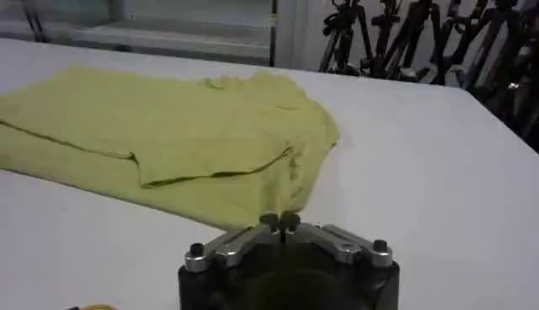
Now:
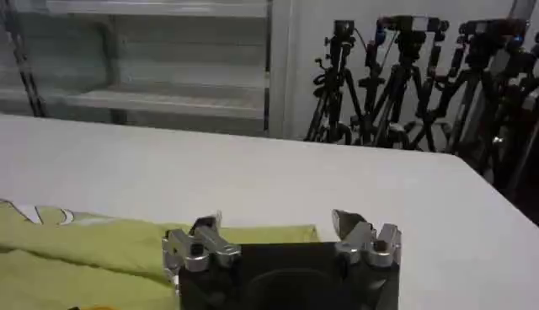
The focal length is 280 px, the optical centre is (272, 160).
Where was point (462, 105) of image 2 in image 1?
[481, 49]
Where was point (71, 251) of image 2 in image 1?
[79, 148]
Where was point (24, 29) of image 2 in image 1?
out of view
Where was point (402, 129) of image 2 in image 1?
[415, 75]
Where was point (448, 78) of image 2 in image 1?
[470, 20]
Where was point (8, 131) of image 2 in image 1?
[13, 54]
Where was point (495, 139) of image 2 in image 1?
[511, 85]
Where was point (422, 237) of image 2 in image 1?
[412, 152]
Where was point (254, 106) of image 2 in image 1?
[260, 44]
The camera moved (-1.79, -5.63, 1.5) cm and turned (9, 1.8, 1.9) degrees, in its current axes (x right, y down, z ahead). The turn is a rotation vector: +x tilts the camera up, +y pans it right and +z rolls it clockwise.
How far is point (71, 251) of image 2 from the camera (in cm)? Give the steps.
Same point in image 1: (79, 148)
Lens distortion: small
Without the rotation = (79, 148) rotated by (-9, -1.8, -1.9) degrees = (65, 199)
Parallax in y = 199 - 251 = -52 px
Pixels from centre = 199 - 160 = 39 px
Depth = (focal length × move down - pixels from centre × move ahead) / parallax = (280 × (-5.63) - 39 × 1.5) / (-52) = (-1576.4 - 58.5) / (-52) = -1634.9 / (-52) = 31.4 cm
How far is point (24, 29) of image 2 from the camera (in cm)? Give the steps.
Same point in image 1: out of view, so can't triangulate
Depth by eye ≈ 105.2 cm
